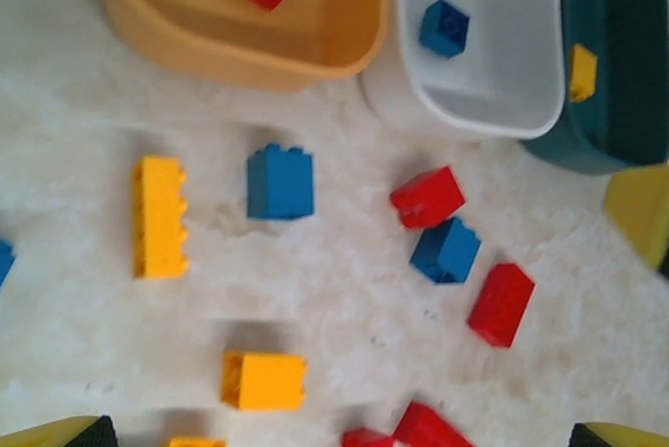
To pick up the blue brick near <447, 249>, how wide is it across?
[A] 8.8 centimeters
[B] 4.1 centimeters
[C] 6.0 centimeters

B

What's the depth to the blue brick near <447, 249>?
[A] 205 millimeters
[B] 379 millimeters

B

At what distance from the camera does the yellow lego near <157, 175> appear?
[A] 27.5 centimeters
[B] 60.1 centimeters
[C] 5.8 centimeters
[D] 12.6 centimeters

A

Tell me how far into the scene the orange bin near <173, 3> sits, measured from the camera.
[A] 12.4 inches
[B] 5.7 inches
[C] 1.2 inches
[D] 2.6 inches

A

